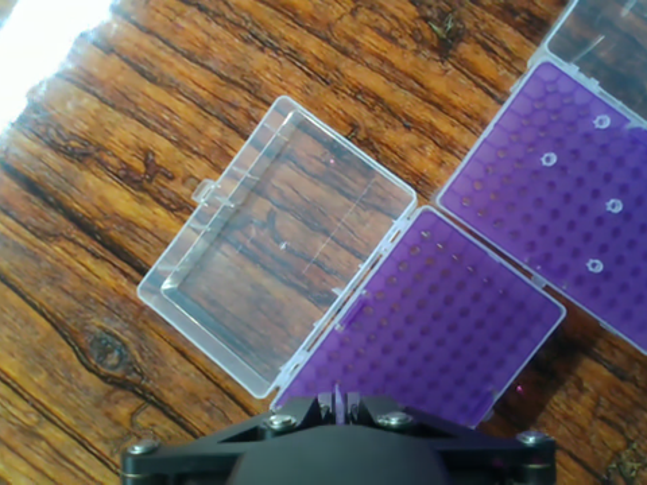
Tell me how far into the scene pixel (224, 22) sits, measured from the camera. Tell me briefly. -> About 32.0 cm from the camera.
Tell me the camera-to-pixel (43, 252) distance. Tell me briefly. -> Looks like 33.8 cm.
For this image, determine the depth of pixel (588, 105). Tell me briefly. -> Roughly 26.6 cm from the viewpoint.
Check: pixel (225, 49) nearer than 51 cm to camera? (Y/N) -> Y
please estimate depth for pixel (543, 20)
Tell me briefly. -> I'd say 30.9 cm.
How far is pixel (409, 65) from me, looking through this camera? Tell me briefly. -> Pixel (409, 65) sits about 31.5 cm away.
